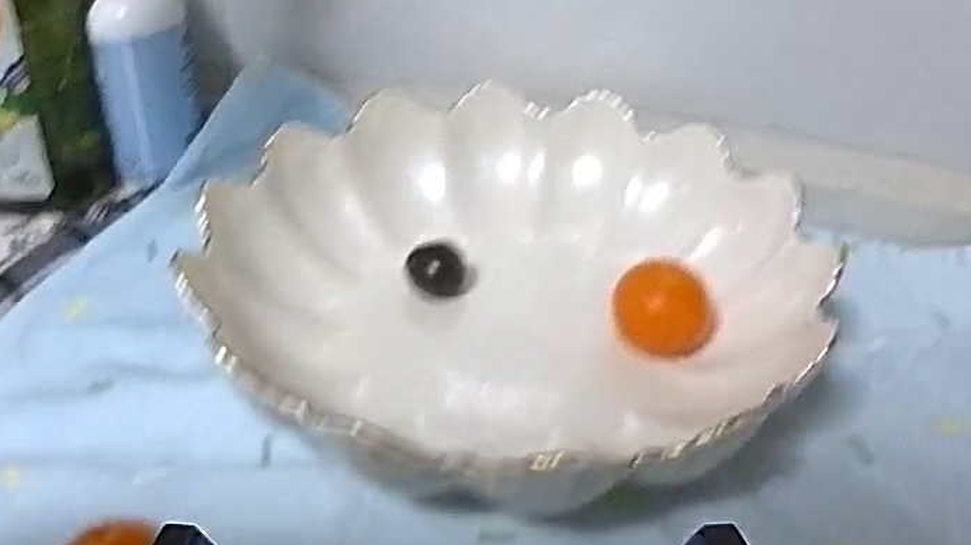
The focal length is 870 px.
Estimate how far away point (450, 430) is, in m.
0.347
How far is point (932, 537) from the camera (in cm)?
30.1
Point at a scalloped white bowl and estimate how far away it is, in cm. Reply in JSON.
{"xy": [297, 236], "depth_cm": 42.6}
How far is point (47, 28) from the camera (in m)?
0.443
